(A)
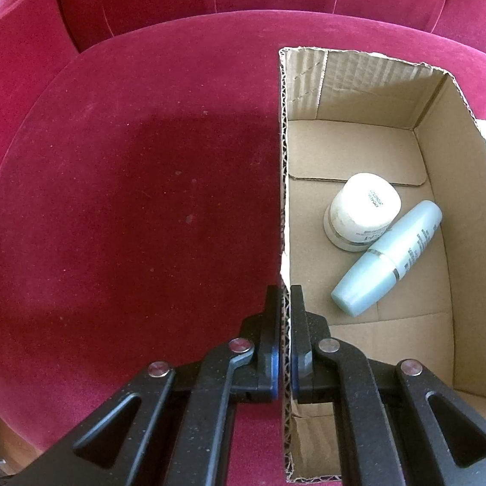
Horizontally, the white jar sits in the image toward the right.
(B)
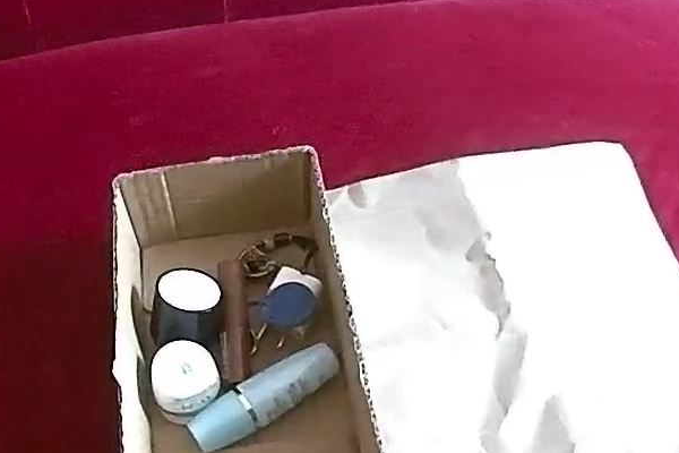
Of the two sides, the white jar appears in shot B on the left.
